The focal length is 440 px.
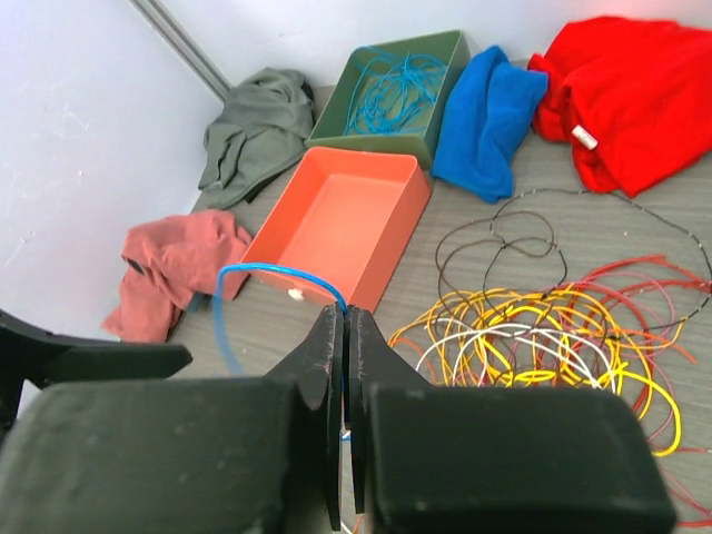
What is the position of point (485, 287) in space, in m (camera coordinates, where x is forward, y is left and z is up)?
(0.460, -0.135, -0.022)

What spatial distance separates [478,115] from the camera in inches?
19.93

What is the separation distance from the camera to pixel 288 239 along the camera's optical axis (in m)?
0.618

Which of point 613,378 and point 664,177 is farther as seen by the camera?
point 664,177

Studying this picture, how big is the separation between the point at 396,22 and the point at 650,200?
0.411 meters

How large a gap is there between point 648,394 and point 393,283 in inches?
10.57

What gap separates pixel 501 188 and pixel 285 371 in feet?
1.457

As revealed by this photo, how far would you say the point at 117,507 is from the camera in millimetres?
29

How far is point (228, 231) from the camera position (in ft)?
2.125

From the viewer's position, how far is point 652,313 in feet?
1.239

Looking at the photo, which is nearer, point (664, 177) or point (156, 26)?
point (664, 177)

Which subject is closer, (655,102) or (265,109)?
(655,102)

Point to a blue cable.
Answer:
[264,267]

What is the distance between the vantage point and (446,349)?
0.446 metres

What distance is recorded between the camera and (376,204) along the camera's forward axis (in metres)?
0.583

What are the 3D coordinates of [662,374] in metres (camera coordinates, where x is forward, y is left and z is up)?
(0.353, -0.250, -0.088)

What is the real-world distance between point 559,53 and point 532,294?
11.55 inches

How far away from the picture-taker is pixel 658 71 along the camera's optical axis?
426 mm
